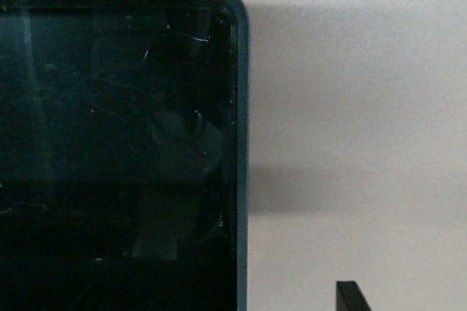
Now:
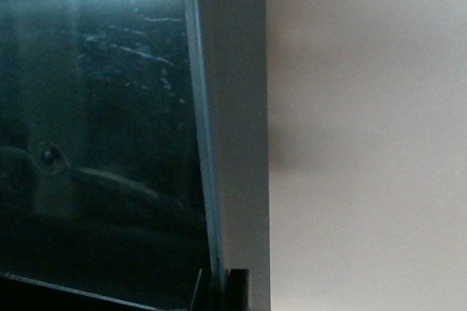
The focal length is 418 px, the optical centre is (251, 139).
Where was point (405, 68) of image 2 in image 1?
[300, 125]
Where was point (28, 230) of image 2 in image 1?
out of view
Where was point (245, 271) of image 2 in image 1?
on the gripper
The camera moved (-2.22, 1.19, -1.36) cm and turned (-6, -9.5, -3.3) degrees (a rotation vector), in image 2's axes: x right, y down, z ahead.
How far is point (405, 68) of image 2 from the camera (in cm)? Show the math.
Match in image 1: (300, 125)
Lens distortion: small
Corrected for the turn = (300, 125) rotated by (6, 9.5, 3.3) degrees = (375, 85)
Parallax in x = 375 - 405 = -30 px
Pixels from centre = 375 - 251 = 124 px
Depth = (focal length · move right - pixels from centre · move ahead) / parallax = (418 · (-2.22) - 124 · (-1.36)) / (-30) = (-927.96 - (-168.64)) / (-30) = -759.32 / (-30) = 25.3 cm
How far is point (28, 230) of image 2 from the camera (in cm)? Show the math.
Match in image 1: out of view, so can't triangulate
Depth ≈ 27.8 cm
